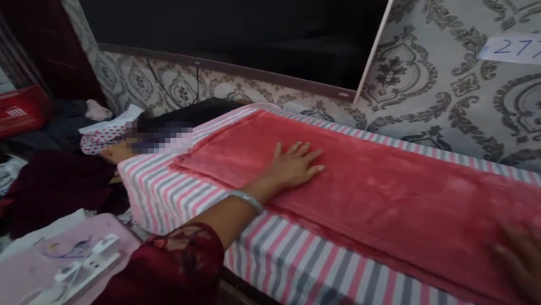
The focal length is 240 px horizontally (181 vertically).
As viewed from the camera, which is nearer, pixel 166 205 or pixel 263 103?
pixel 166 205

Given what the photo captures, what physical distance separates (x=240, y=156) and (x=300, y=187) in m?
0.175

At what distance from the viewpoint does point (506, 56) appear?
19.01 inches

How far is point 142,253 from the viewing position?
0.926 ft

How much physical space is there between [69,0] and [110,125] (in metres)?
0.828

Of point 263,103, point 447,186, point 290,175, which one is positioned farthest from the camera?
point 263,103

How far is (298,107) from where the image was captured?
845 millimetres

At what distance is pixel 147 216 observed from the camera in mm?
707

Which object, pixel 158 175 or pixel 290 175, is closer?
pixel 290 175

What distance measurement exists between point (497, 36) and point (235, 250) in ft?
2.563

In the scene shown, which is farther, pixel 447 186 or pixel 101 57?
pixel 101 57

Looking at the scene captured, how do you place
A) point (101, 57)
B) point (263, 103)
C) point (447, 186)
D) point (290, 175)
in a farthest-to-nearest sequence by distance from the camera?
point (101, 57), point (263, 103), point (447, 186), point (290, 175)

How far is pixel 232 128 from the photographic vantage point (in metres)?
0.666

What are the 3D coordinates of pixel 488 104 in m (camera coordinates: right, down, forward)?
(0.545, -0.156, 0.572)

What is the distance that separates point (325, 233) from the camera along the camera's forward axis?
0.435m

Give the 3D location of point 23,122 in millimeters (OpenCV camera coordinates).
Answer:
(-1273, -211, 1236)

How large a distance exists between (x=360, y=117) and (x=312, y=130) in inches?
7.96

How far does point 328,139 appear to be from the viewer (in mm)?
645

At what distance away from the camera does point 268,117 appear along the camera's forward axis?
0.720 meters

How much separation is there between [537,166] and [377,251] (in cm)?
59.9

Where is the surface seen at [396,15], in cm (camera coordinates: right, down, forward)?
(30.1, -42.7, 50.6)

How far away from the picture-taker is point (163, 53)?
985mm

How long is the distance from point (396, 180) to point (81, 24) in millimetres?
1681
